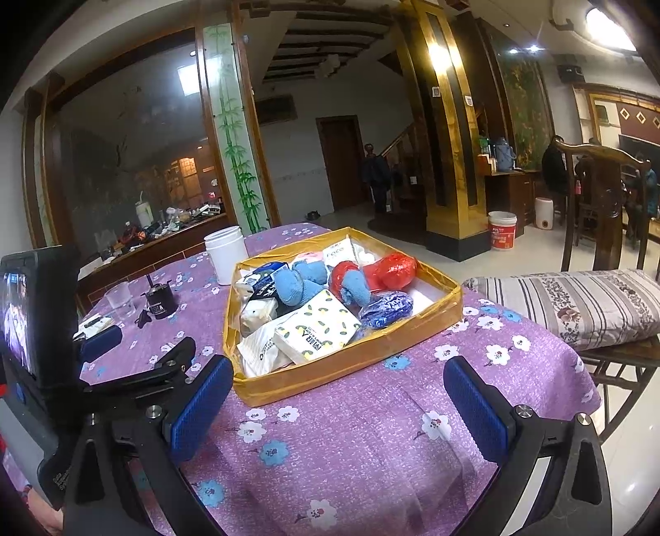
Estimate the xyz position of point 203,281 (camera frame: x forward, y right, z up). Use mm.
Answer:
(562, -327, 6)

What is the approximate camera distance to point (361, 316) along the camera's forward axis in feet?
0.844

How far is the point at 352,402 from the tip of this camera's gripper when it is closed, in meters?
0.081

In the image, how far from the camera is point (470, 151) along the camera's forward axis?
1785 millimetres

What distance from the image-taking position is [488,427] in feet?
0.212

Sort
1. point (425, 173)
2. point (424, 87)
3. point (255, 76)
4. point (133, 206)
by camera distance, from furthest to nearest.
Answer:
point (255, 76)
point (425, 173)
point (424, 87)
point (133, 206)

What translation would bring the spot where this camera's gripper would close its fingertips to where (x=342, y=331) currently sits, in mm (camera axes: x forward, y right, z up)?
(107, 5, -8)

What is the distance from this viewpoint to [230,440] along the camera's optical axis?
0.521 ft

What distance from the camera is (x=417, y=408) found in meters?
0.161

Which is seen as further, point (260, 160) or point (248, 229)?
point (248, 229)

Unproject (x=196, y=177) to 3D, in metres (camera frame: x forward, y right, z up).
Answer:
(1.278, -0.854, 0.652)

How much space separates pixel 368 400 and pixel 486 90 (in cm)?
336.1

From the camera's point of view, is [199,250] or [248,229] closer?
[199,250]

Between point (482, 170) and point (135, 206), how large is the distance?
275.5cm

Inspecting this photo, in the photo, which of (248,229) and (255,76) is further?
(255,76)

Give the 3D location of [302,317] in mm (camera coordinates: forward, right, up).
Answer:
(227, -31, -30)

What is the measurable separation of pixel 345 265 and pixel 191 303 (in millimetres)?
337

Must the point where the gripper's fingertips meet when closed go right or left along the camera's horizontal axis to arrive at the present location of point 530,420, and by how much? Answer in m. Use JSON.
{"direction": "right", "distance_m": 0.061}

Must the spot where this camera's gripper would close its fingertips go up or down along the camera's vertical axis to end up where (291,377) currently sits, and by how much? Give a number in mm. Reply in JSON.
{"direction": "down", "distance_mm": 37}

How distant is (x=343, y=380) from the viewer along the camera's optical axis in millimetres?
214

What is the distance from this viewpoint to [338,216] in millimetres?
4653

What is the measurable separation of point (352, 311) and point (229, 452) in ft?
0.635

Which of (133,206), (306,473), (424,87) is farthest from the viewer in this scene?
(424,87)

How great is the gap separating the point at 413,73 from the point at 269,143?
10.686 feet

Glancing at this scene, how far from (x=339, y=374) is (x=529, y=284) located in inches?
24.09

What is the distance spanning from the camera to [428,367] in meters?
0.195

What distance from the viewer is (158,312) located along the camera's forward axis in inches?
16.13
